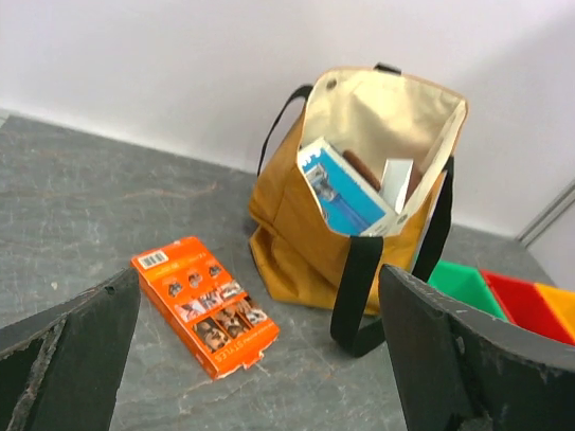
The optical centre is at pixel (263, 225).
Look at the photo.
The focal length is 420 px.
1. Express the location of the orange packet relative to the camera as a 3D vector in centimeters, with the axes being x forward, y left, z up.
47.1, 4.3, -11.8
